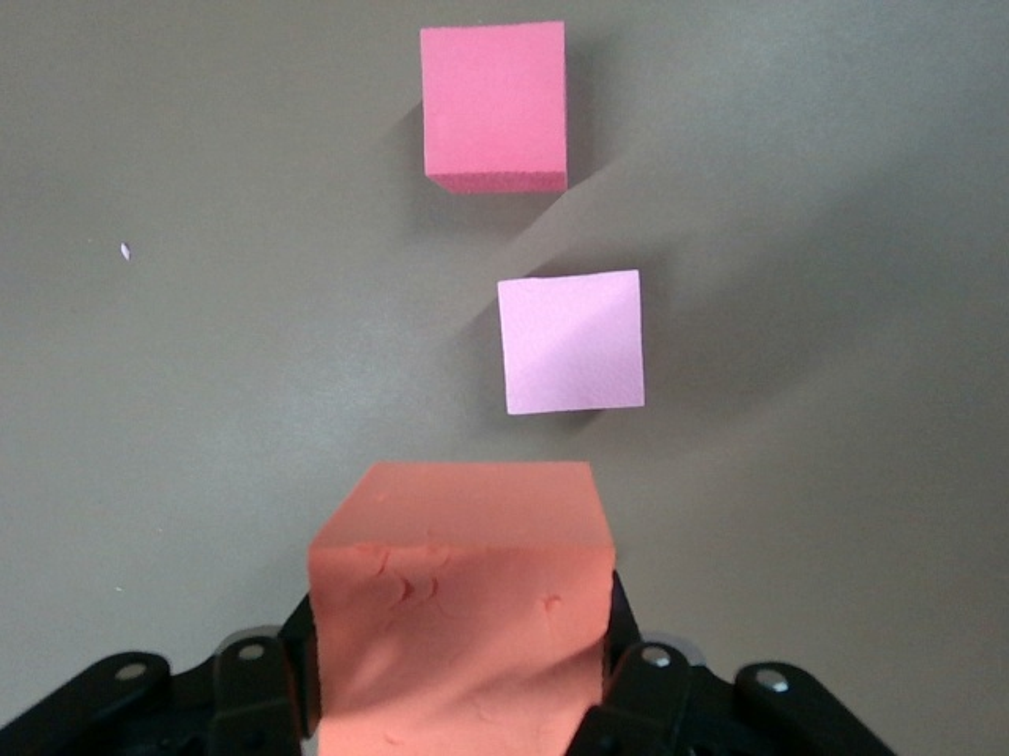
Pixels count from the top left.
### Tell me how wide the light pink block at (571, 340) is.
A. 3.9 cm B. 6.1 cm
B

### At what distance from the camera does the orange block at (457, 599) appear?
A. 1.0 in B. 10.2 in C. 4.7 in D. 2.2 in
C

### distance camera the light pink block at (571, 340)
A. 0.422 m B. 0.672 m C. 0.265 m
C

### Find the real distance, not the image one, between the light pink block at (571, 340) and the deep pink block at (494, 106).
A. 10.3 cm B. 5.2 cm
A

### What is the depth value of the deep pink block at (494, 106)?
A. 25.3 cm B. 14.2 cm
A

